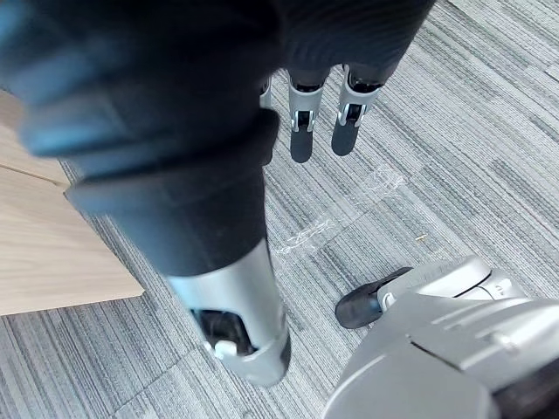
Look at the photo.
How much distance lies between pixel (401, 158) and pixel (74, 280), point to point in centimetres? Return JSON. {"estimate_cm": 68.6}
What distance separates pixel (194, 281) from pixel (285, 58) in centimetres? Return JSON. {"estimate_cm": 5.6}
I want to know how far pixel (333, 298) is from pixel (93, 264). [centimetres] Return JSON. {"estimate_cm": 50.3}
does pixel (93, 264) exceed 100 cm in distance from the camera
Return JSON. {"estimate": false}
